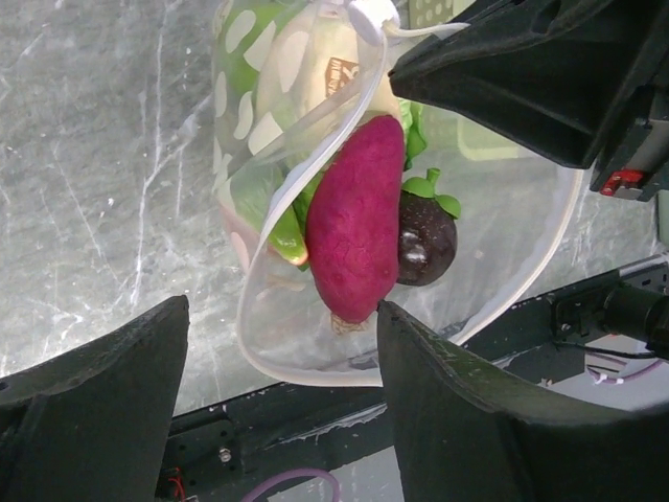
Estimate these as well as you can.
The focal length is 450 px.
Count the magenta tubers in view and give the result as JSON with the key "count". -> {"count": 1}
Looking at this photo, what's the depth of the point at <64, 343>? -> 37 centimetres
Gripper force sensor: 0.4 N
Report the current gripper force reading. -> 0.4 N
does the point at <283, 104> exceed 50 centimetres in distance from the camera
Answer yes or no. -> No
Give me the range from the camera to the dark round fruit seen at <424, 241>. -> 28 centimetres
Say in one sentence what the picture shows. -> The picture shows black gripper parts around an open, see-through bag of colourful produce-like items on a grey surface.
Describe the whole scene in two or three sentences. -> A clear plastic bag with a white edge and a pattern of pale dots lies open on a grey, marbled surface, holding several pieces of produce or toy produce. Among them are a long magenta tuber, a dark round fruit with a green top and some green items. Black gripper parts reach in from the edges of the view, and a black bar with cables runs along the bottom.
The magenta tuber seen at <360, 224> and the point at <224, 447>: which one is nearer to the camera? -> The magenta tuber seen at <360, 224>
